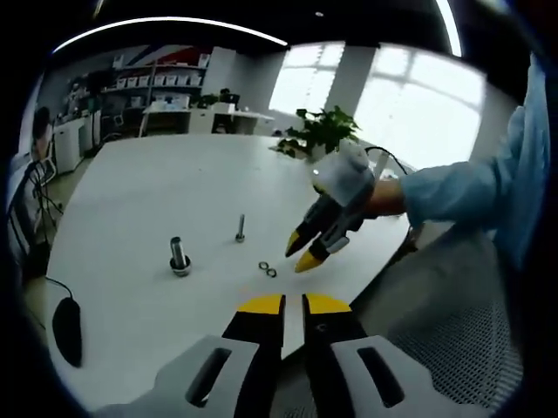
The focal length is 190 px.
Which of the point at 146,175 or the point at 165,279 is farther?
the point at 146,175

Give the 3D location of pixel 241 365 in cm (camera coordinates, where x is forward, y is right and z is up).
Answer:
(4.3, -1.6, -5.0)

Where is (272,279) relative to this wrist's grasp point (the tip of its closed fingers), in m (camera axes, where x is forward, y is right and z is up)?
(0.179, -0.028, -0.067)

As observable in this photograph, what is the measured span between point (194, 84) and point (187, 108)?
2012mm

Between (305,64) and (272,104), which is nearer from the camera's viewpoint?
(305,64)

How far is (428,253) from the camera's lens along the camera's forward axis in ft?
0.917

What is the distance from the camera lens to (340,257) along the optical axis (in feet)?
1.311

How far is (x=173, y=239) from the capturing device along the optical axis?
0.737 feet

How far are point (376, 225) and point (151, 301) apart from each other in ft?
2.125

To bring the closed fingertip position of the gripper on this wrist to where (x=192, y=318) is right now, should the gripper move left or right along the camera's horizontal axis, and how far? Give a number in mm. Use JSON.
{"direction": "left", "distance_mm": 133}

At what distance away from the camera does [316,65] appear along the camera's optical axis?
8.756 feet

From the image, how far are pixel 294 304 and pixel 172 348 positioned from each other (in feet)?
0.659

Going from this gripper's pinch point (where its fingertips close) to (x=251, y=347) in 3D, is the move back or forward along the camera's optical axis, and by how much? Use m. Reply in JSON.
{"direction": "back", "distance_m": 0.070}

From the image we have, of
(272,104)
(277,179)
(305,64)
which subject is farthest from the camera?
(272,104)

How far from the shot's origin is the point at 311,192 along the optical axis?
0.650 metres

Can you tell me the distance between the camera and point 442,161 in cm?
156.7

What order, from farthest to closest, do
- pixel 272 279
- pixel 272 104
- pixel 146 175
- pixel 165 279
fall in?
pixel 272 104 → pixel 146 175 → pixel 272 279 → pixel 165 279

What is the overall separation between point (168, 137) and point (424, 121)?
258.0 centimetres

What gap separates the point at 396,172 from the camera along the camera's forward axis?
2.071 meters

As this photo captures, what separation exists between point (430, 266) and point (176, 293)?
0.422m

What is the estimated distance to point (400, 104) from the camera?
1794 millimetres

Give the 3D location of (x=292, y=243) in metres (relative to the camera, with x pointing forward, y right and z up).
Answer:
(0.303, 0.004, -0.053)

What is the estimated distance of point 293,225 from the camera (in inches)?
17.87

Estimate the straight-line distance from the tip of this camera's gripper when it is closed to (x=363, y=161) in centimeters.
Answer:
15.6

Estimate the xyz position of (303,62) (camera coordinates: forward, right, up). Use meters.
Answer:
(2.848, 0.281, 3.055)

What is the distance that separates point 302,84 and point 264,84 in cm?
136.3
